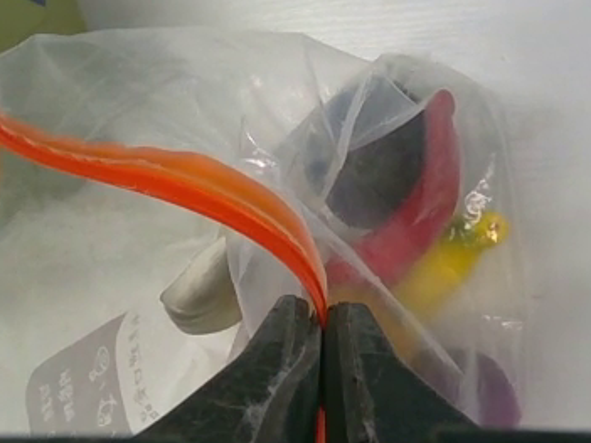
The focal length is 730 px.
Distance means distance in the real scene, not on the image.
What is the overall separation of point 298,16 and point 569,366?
212 millimetres

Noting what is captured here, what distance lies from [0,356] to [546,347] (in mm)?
283

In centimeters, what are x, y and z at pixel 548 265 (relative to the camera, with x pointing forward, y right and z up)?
(33.0, 11.7, -2.0)

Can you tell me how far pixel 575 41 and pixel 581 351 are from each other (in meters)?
0.142

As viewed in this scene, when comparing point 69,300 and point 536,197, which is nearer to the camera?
point 536,197

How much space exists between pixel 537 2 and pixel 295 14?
0.116m

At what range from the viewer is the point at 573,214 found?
0.326 m

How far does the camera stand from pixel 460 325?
1.083 ft

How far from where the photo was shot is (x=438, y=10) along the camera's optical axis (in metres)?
0.340

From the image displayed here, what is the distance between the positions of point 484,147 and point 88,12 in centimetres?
21.8

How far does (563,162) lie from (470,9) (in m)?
0.084

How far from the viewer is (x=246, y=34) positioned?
35.9 cm

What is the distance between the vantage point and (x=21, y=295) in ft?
1.279

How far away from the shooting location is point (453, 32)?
33.8 cm

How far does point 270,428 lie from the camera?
0.084 m

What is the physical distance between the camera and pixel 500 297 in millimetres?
335

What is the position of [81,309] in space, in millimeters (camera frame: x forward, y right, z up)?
(389, -112, -46)

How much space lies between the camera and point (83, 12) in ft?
1.279

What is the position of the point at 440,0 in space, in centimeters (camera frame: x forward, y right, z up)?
(34.0, 6.9, 10.4)
